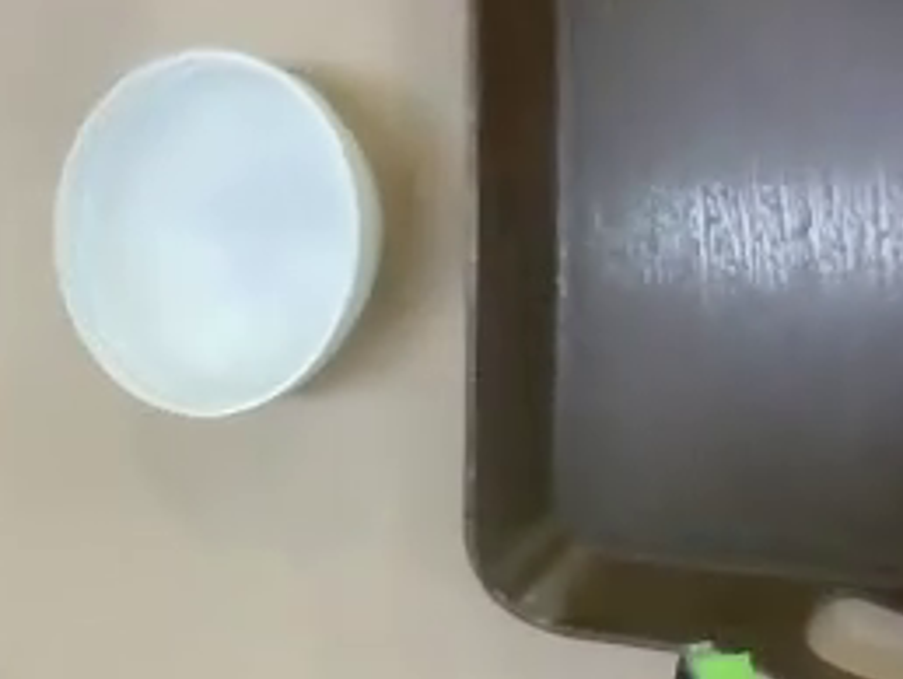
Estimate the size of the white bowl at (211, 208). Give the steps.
Real size ≈ 11.4 cm
Edge pixels: (218, 54), (218, 414)
Size in the image = 414 - 54 = 360 px
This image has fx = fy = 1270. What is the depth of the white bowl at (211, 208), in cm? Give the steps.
Distance = focal length · real size / size in the image = 1270 · 11.4 / 360 = 40.2 cm
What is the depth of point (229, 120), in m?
0.416
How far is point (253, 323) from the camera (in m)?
0.429
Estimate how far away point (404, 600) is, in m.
0.413
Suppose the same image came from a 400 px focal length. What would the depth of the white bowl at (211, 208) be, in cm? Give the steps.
Distance = focal length · real size / size in the image = 400 · 11.4 / 360 = 12.7 cm
